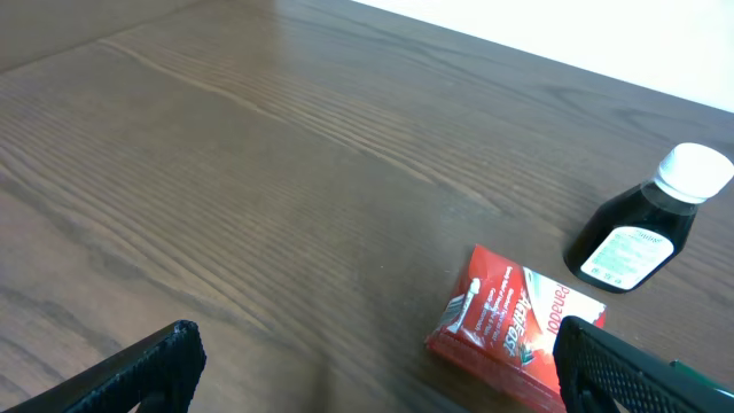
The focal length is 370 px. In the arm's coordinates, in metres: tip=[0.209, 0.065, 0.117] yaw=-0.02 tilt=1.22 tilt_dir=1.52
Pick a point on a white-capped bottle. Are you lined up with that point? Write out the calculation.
White-capped bottle: at (633, 235)
Where the gripper would land, going straight down: below the picture
Gap right in the picture ~ 0.174 m
Gap up in the picture ~ 0.107 m
Picture right, in the arm's axes = (cos(yaw), sin(yaw)) = (cos(-0.02), sin(-0.02)) = (1.000, -0.020)
Picture up, in the arm's axes = (-sin(yaw), cos(yaw)) = (0.020, 1.000)
Move = gap right * picture right + gap up * picture up = 0.174 * (1.000, -0.020) + 0.107 * (0.020, 1.000) = (0.176, 0.104) m
Target = tip + move = (0.209, 0.065) + (0.176, 0.104) = (0.385, 0.169) m
Length of the move = sqrt(0.176**2 + 0.104**2) = 0.204 m
Lined up (within 0.02 m)? 0.204 >= 0.02, so no
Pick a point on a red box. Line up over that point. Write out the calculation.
Red box: at (508, 308)
Where the gripper would land, going straight down: below the picture
Gap right in the picture ~ 0.092 m
Gap up in the picture ~ 0.067 m
Picture right, in the arm's axes = (cos(yaw), sin(yaw)) = (cos(-0.02), sin(-0.02)) = (1.000, -0.020)
Picture up, in the arm's axes = (-sin(yaw), cos(yaw)) = (0.020, 1.000)
Move = gap right * picture right + gap up * picture up = 0.092 * (1.000, -0.020) + 0.067 * (0.020, 1.000) = (0.093, 0.065) m
Target = tip + move = (0.209, 0.065) + (0.093, 0.065) = (0.302, 0.130) m
Length of the move = sqrt(0.093**2 + 0.065**2) = 0.113 m
Lined up before moving (within 0.02 m)? 0.113 >= 0.02, so no
